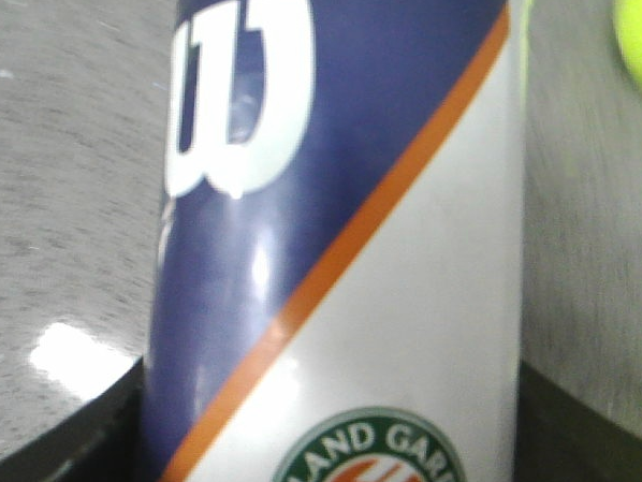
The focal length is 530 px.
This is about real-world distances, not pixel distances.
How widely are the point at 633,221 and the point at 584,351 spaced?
0.066 meters

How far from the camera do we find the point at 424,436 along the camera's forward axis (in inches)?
2.88

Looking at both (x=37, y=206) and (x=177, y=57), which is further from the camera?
(x=37, y=206)

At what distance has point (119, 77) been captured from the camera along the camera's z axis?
0.893 feet

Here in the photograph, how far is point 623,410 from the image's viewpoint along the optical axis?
242 mm

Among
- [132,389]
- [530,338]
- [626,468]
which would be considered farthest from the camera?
[530,338]

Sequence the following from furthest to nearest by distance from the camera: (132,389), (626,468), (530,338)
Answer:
(530,338) > (132,389) > (626,468)

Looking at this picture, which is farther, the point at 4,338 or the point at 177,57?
the point at 4,338

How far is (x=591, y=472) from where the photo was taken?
2.75 inches

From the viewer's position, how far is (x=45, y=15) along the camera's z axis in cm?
27.9

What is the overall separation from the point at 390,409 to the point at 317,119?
0.136 feet

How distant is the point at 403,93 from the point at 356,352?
0.037 meters

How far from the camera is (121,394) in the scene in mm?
88

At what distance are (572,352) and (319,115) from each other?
21.8cm

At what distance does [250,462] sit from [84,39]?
271 mm

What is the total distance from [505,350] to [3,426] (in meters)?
0.247

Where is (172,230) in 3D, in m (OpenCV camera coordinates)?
(-0.023, -0.002, 0.082)

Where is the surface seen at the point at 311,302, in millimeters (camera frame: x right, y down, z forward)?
(-1, 9, 74)

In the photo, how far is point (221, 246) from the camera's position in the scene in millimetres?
76

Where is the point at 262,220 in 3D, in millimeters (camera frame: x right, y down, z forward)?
(-8, -3, 74)

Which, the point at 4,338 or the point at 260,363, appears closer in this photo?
the point at 260,363

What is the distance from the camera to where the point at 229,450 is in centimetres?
7.1

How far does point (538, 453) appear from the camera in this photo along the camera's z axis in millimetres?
82
